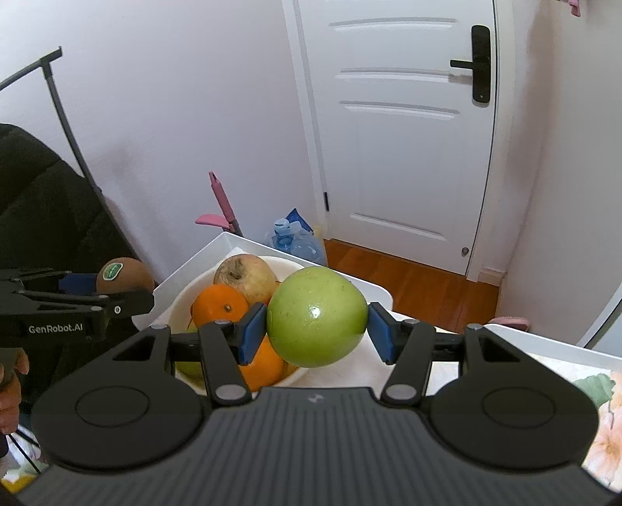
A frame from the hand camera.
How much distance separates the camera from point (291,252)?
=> Around 0.993 m
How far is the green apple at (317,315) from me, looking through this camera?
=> Around 0.118 m
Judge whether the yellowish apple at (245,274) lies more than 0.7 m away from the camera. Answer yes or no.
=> No
